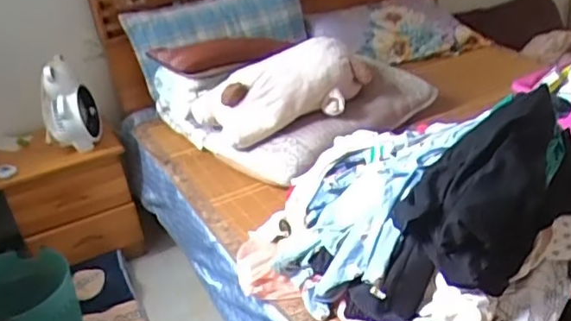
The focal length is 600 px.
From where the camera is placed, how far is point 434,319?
3.334 ft

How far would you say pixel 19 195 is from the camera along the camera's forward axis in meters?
1.805

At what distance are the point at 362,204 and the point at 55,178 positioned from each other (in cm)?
103.5

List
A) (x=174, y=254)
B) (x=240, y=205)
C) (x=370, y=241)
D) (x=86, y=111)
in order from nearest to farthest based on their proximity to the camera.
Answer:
(x=370, y=241), (x=240, y=205), (x=86, y=111), (x=174, y=254)

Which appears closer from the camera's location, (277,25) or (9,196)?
(9,196)

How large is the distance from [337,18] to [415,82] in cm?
32.2

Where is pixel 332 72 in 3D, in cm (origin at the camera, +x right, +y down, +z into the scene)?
(13.6, -25.5, 175.9)

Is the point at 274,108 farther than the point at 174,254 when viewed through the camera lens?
No

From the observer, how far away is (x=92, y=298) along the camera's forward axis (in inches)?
72.60

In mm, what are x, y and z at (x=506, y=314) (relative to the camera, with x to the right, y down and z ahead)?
(371, 259, 997)

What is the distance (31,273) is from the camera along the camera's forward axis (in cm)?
168.8

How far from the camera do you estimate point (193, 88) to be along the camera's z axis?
1.729 metres

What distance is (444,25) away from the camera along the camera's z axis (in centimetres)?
263.1

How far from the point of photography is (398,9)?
8.018ft

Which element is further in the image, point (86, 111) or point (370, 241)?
point (86, 111)

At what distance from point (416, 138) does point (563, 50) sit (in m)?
1.767

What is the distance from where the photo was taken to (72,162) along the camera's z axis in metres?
1.749

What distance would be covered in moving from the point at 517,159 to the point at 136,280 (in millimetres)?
1308

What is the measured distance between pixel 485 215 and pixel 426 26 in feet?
5.881

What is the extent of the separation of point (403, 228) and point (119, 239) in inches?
51.59

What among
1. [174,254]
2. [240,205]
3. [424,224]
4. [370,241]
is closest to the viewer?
[424,224]

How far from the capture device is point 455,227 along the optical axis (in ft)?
3.091

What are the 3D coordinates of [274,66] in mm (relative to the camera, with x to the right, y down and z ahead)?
(-33, -277, 1771)
